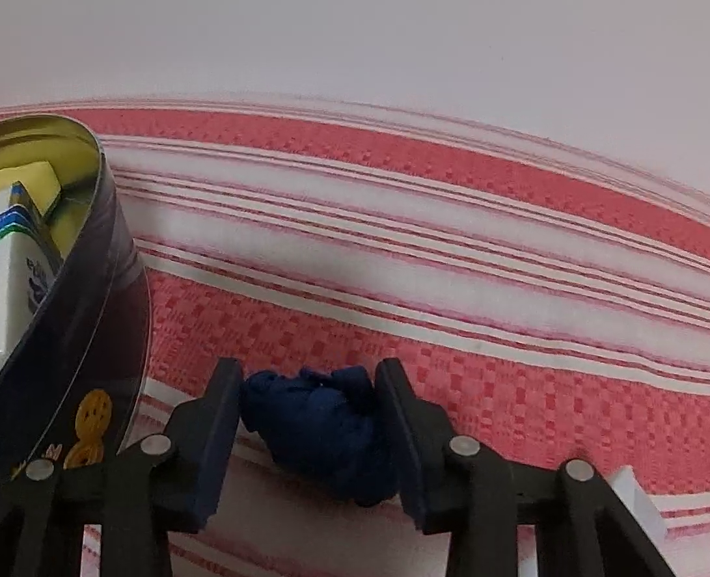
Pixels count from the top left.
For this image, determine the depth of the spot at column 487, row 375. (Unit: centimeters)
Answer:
13.4 cm.
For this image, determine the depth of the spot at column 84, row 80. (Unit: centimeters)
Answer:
29.5 cm.
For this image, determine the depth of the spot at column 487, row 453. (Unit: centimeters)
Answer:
7.4 cm.
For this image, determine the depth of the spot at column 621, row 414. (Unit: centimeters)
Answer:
12.4 cm.
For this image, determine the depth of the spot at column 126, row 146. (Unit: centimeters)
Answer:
22.6 cm.
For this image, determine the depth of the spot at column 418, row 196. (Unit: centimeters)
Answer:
20.1 cm.
